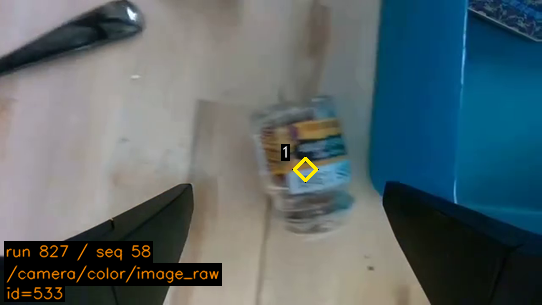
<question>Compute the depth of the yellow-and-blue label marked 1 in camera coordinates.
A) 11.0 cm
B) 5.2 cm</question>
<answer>A)</answer>
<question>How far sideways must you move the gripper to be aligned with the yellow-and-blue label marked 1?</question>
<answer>0.4 cm to the right</answer>
